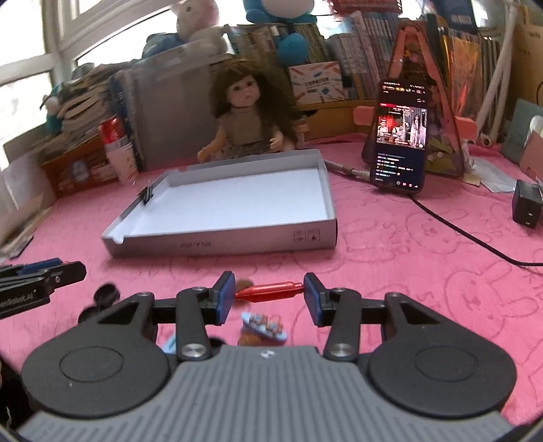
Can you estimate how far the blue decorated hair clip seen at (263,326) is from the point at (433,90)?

~38.2cm

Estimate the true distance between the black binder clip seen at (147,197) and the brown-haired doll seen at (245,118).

~24.9cm

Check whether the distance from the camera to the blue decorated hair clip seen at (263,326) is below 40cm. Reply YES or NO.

YES

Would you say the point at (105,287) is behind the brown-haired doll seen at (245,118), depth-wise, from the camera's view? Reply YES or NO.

NO

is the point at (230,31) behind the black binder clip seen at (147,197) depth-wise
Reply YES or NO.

YES

